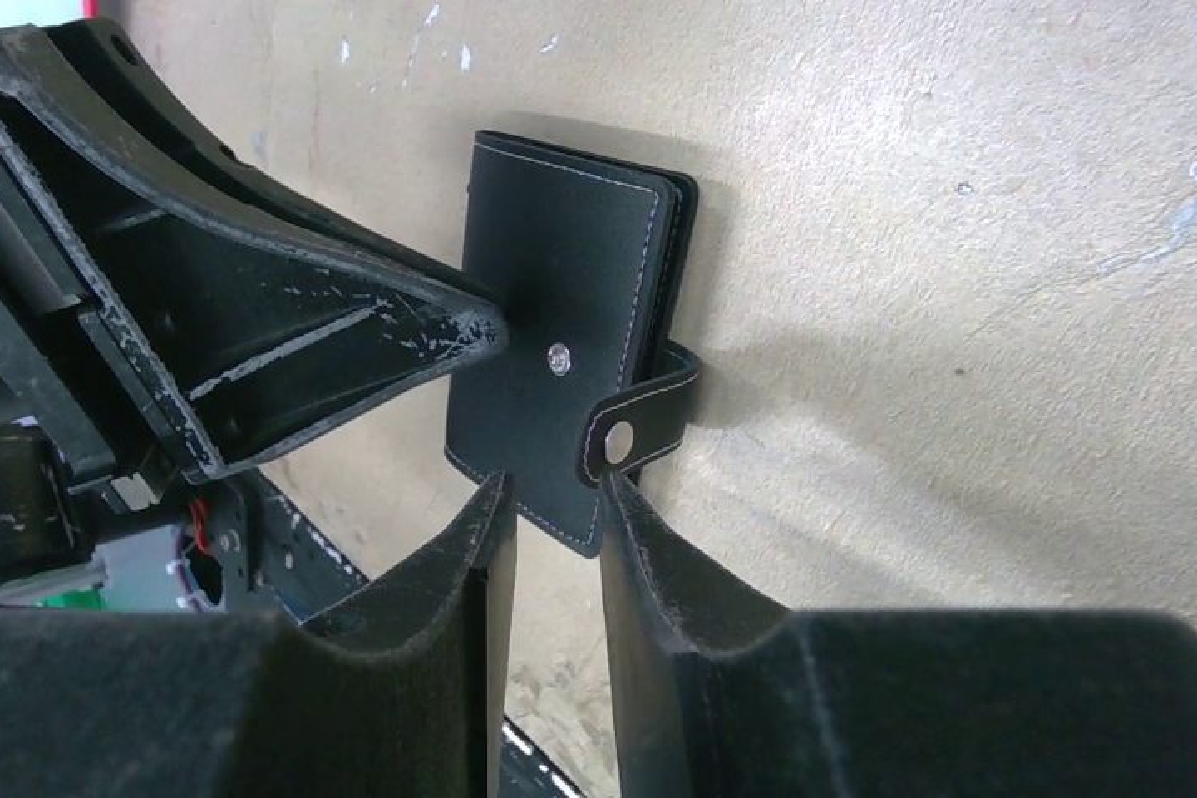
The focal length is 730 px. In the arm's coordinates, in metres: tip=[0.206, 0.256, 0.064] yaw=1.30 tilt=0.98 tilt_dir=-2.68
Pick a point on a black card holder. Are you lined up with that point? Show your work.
Black card holder: pixel (577, 215)
Spot straight below the gripper: (665, 448)
Error right in the image ≈ -0.032 m
Error up in the image ≈ 0.055 m
Image right, in the arm's axes = (cos(yaw), sin(yaw)) = (cos(1.30), sin(1.30)) = (0.267, 0.964)
Image up, in the arm's axes = (-sin(yaw), cos(yaw)) = (-0.964, 0.267)
Move = error right · image right + error up · image up = -0.032 · (0.267, 0.964) + 0.055 · (-0.964, 0.267) = (-0.062, -0.016) m
Target = tip + move = (0.206, 0.256) + (-0.062, -0.016) = (0.144, 0.240) m
Distance to move = √((-0.062)² + (-0.016)²) = 0.064 m
Lined up (within 0.02 m)? 0.064 ≥ 0.02, so no
